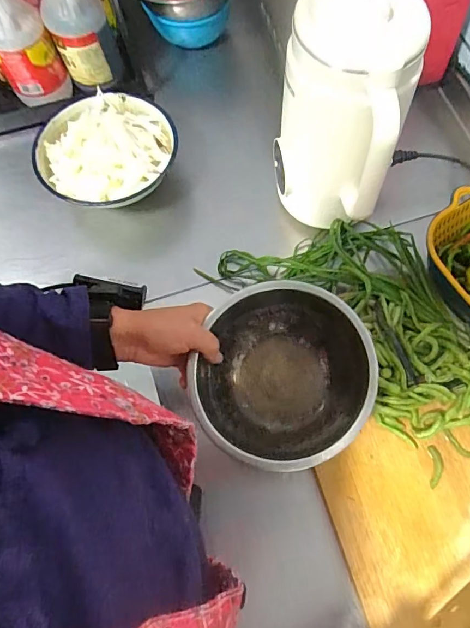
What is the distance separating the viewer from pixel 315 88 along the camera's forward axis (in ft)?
1.47

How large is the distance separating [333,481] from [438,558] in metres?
0.14

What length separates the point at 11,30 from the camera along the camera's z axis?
25.28 inches

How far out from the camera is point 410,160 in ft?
2.02

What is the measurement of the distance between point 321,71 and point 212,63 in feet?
1.68

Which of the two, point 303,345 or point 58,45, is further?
point 58,45

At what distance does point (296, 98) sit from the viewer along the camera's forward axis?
0.48m

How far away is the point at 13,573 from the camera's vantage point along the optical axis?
17.2cm

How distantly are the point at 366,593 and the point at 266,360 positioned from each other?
0.28 metres

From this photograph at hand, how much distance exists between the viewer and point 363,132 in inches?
17.50

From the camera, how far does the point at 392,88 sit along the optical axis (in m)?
0.40

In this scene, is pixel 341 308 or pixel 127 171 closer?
pixel 341 308

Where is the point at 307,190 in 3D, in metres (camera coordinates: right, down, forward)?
(0.104, -0.166, 0.585)

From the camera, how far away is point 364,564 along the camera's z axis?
45.6 centimetres

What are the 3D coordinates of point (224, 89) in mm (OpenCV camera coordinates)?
(-12, -451, 901)

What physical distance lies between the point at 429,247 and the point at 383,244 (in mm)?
92

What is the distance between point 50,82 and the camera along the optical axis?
0.72 m

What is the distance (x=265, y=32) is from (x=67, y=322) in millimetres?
666

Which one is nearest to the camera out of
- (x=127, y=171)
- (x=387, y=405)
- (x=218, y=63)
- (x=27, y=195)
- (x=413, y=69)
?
(x=413, y=69)

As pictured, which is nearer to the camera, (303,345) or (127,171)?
(303,345)

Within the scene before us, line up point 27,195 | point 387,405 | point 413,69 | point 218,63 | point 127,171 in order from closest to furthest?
point 413,69 < point 387,405 < point 127,171 < point 27,195 < point 218,63

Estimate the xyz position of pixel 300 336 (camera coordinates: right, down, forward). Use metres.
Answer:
(0.079, 0.026, 0.486)

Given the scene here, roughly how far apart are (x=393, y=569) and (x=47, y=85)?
2.723 feet
